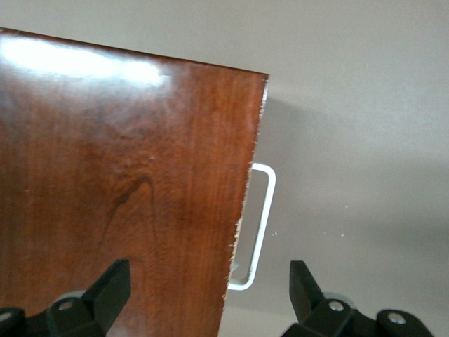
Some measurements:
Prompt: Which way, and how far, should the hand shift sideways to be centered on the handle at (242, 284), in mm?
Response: Just about 30 mm right.

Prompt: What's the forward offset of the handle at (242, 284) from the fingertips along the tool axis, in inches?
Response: That'd be 6.9 in.

